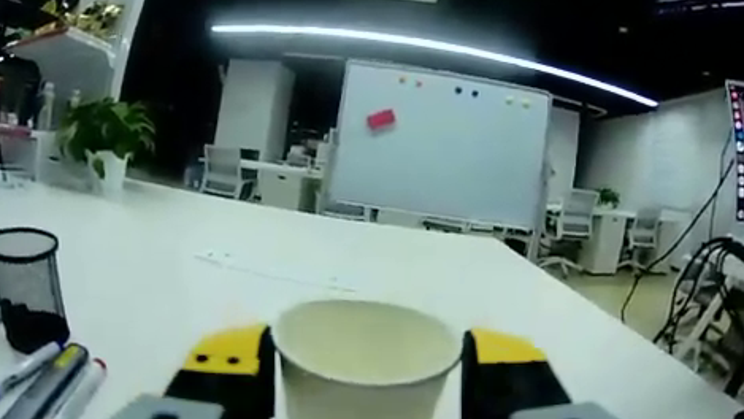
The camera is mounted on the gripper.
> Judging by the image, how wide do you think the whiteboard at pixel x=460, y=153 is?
57.9 cm
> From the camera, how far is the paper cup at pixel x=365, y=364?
11.3 cm
